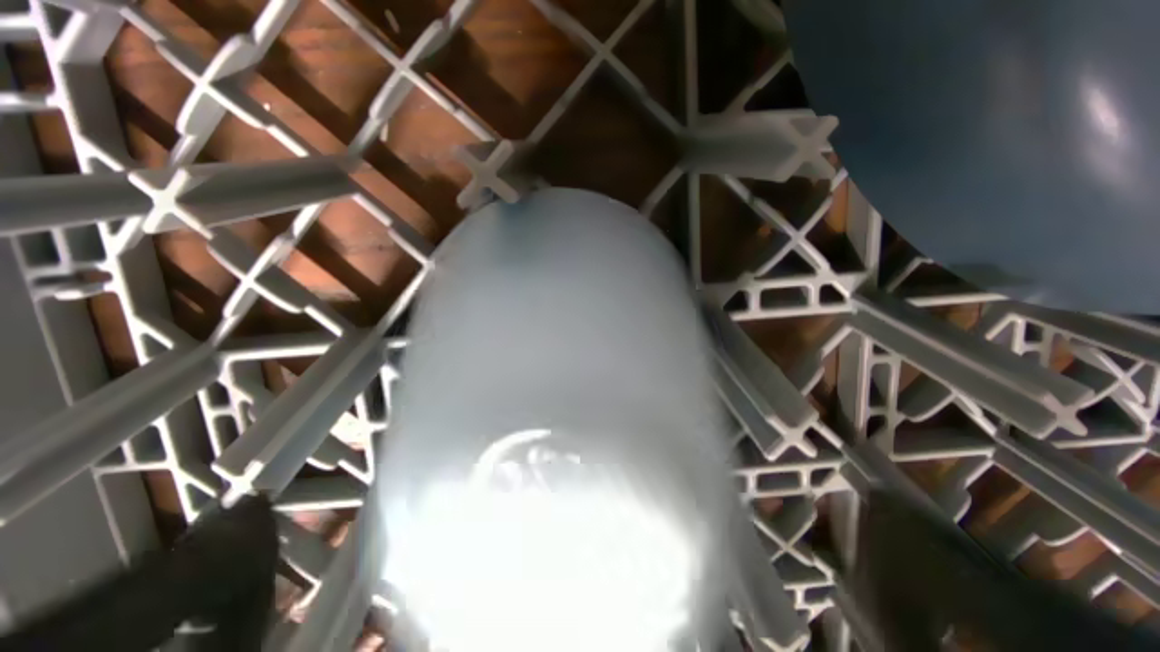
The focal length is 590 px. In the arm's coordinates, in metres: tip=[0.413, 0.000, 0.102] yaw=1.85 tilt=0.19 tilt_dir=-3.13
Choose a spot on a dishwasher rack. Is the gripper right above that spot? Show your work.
Dishwasher rack: pixel (182, 182)
Where the gripper would land: (560, 355)
Error right in the picture ≈ -0.063 m
Error up in the picture ≈ 0.056 m
Picture right, in the arm's axes = (cos(yaw), sin(yaw)) = (cos(1.85), sin(1.85)) = (-0.276, 0.961)
Picture up, in the arm's axes = (-sin(yaw), cos(yaw)) = (-0.961, -0.276)
Move = error right × picture right + error up × picture up = -0.063 × (-0.276, 0.961) + 0.056 × (-0.961, -0.276) = (-0.036, -0.076) m
Target = tip + move = (0.413, 0.000) + (-0.036, -0.076) = (0.377, -0.076) m
Length of the move = √((-0.036)² + (-0.076)²) = 0.084 m
Lined up (within 0.02 m)? 0.084 ≥ 0.02, so no
